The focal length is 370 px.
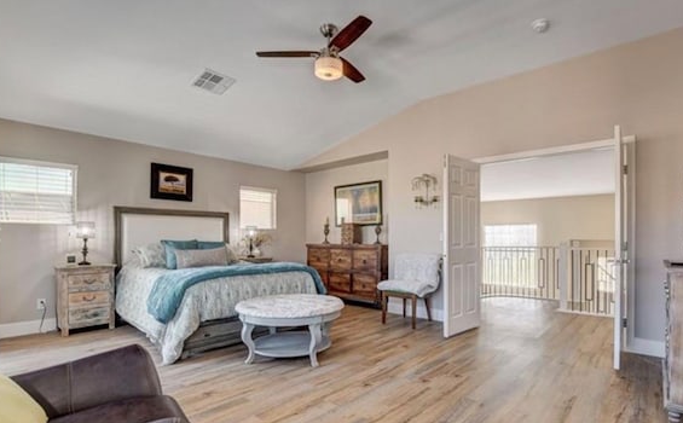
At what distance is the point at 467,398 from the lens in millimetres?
2617

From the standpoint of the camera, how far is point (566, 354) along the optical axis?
3476mm

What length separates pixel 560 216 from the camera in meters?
9.50

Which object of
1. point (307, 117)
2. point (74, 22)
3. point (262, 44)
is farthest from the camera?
point (307, 117)

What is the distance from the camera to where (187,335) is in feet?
11.2

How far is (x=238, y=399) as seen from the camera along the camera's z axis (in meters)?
2.67

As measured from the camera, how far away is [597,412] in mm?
2364

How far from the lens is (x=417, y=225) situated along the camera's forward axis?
531cm

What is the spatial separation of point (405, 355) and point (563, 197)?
8.11 meters

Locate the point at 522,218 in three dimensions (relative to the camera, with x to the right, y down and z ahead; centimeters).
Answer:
(512, 19, 1016)

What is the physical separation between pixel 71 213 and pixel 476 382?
504 centimetres

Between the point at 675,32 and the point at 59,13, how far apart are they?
17.7 ft

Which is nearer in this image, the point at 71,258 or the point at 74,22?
the point at 74,22

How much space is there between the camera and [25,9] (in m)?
2.99

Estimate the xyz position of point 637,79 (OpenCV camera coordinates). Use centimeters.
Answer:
(298, -133, 359)

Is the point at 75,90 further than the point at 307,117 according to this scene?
No

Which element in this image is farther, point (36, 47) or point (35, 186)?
point (35, 186)

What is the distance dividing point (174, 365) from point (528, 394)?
298cm

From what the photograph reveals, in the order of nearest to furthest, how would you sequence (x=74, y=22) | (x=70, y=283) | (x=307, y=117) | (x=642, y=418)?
1. (x=642, y=418)
2. (x=74, y=22)
3. (x=70, y=283)
4. (x=307, y=117)

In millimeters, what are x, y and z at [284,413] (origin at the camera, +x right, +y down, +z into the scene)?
(-372, 1343, 2440)

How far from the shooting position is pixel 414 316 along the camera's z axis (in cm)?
455

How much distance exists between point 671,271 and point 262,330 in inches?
145

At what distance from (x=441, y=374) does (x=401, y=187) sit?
2.99 meters
